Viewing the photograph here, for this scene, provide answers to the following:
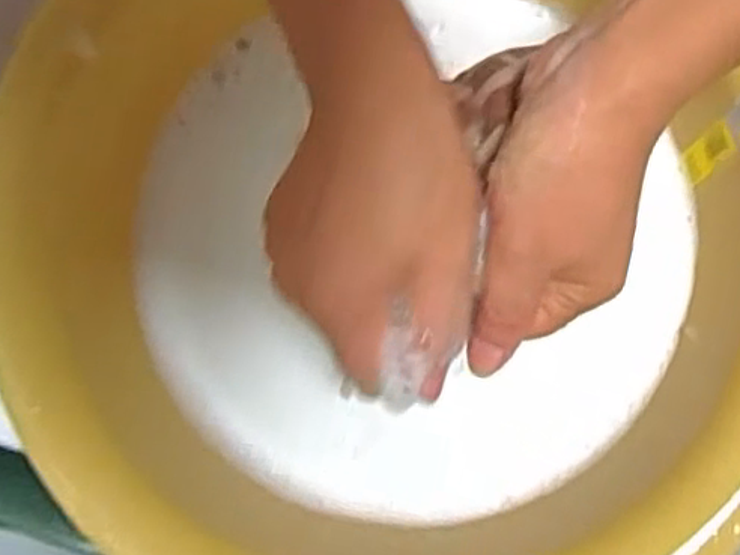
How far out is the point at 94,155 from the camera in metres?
0.433

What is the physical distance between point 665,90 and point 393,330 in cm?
11.9

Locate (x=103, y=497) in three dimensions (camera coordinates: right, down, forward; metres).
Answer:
(-0.101, 0.082, 0.376)

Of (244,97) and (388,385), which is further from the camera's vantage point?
(244,97)

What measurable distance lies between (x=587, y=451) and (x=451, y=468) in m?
0.066

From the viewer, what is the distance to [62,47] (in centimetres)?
40.2

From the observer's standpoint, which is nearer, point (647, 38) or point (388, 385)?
point (647, 38)

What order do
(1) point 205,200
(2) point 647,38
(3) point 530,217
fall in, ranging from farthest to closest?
(1) point 205,200 > (3) point 530,217 > (2) point 647,38

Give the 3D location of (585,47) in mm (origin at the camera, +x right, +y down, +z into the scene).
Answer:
(70, -74, 283)

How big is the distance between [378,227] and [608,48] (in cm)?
9.4

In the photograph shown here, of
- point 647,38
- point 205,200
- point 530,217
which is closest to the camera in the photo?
point 647,38

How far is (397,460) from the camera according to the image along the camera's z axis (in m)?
0.460

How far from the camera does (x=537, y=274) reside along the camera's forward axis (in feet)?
1.009

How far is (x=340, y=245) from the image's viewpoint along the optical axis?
0.300m

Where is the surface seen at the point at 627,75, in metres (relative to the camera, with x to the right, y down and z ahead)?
(0.080, -0.062, 0.271)

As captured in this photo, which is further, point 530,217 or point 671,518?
point 671,518

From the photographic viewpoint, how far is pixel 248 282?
1.550ft

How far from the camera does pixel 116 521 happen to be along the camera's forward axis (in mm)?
374

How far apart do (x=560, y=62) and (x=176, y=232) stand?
0.821ft

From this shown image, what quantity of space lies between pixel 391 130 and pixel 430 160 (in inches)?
0.64

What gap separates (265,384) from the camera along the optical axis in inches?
18.19

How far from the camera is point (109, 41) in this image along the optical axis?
1.359 ft

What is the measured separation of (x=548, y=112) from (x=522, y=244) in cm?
4.5
